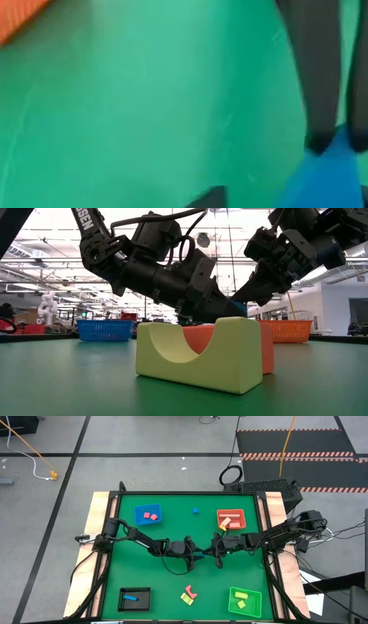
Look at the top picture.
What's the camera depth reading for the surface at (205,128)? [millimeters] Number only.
197

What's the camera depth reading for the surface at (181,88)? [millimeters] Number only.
220

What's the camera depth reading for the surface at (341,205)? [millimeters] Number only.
77

